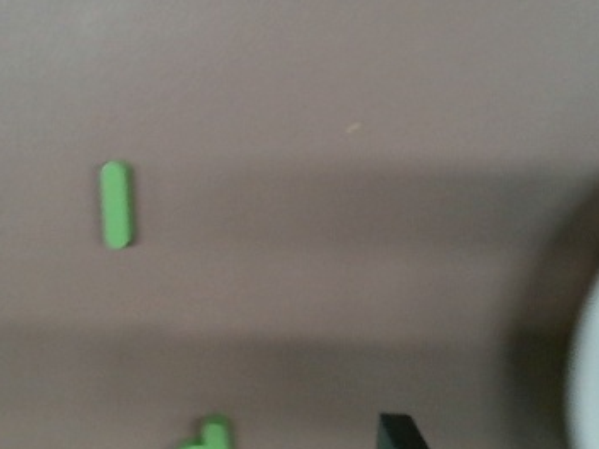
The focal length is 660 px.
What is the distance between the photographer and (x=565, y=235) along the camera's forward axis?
0.260 meters

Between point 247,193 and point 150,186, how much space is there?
0.037m

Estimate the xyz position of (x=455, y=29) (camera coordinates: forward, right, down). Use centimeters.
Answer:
(24.2, 5.6, -7.1)

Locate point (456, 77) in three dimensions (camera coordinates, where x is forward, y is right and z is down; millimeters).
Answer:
(246, 57, -54)

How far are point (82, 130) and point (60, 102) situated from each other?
0.013 m

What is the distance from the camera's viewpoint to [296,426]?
0.273 metres

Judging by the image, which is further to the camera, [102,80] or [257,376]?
[257,376]

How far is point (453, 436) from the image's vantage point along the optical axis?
276mm

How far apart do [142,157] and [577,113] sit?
0.163 metres

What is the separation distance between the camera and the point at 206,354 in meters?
0.264

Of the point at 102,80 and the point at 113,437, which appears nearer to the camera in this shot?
the point at 102,80

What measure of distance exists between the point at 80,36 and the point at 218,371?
5.56 inches

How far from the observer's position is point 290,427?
27.3 centimetres

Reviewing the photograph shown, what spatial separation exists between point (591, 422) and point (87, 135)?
0.707 ft

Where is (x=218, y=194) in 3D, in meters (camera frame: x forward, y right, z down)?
(0.251, -0.031, -0.012)

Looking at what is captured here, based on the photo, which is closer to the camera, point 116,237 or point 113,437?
point 116,237

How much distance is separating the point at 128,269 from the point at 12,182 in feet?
0.184

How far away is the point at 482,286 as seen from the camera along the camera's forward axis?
26.3cm

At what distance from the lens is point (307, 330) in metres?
0.264

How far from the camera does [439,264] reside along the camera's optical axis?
0.855ft

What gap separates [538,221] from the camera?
25.9 centimetres
